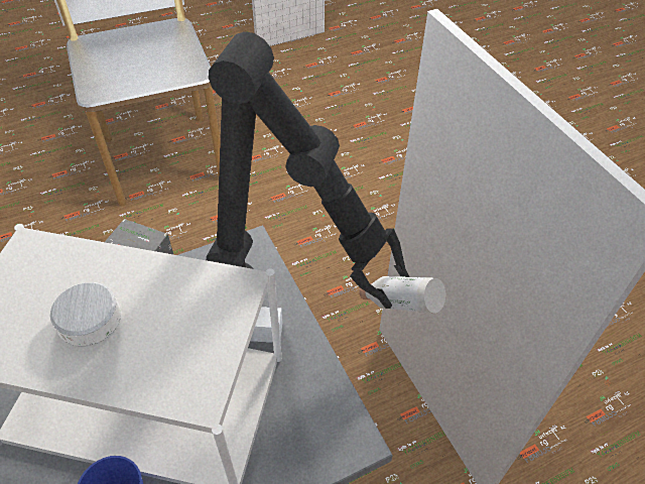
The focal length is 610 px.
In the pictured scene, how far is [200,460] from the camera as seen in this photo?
955 millimetres

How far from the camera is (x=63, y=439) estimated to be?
97.4cm

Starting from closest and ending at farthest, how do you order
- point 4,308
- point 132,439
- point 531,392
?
point 4,308 → point 132,439 → point 531,392

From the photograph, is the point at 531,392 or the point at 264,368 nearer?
the point at 264,368

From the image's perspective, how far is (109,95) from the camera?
76.01 inches

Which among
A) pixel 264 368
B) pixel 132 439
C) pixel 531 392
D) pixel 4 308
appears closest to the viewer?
pixel 4 308

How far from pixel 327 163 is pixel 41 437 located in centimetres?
63.0

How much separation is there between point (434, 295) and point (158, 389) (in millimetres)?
451

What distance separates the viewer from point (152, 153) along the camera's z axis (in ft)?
7.993

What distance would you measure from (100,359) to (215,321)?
155 mm

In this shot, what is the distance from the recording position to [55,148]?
245.0 centimetres

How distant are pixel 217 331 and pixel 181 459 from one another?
266 millimetres

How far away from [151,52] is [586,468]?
185.7 cm

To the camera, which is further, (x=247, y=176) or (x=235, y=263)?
(x=235, y=263)

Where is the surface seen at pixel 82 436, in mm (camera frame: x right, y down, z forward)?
(-385, 311, 978)

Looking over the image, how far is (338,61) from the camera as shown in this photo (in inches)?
112.51

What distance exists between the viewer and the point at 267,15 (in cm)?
280.1

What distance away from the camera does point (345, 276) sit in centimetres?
205.4

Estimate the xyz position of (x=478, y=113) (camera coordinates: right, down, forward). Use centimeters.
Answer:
(27.0, -22.3, 106.0)

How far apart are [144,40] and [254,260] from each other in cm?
126.1

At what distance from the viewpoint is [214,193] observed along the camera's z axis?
7.545ft

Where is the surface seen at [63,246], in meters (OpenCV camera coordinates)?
(-0.389, 0.007, 0.919)

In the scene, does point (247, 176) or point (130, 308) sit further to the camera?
point (247, 176)
